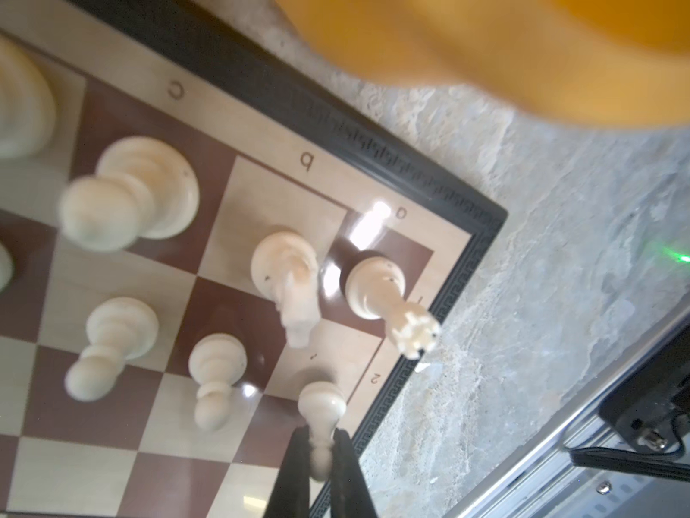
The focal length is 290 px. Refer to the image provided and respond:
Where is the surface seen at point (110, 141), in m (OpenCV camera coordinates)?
(-0.051, -0.024, 0.059)

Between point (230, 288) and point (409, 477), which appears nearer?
point (230, 288)

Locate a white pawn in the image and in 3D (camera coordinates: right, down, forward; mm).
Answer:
(321, 406), at (-8, 44, 89)

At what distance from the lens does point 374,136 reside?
78mm

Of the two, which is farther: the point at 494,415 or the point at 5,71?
the point at 494,415

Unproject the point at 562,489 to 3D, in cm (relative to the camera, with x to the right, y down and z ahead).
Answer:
(14.5, 14.5, 20.2)

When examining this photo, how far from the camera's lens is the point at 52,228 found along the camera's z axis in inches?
2.35

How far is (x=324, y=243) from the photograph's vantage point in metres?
0.082

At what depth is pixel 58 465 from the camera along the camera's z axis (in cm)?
7.8

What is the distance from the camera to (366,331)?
0.097 meters

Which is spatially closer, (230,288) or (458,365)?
(230,288)

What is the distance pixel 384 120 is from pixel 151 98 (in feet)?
0.202

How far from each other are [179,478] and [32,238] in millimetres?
86

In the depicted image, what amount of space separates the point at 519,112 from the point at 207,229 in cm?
10.4

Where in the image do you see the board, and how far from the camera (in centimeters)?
[445, 188], 8.9 centimeters

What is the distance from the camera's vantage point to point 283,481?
0.211 feet

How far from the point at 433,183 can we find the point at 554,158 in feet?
0.188

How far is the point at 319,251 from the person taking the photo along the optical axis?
0.082 m

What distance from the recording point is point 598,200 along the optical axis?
0.127 metres
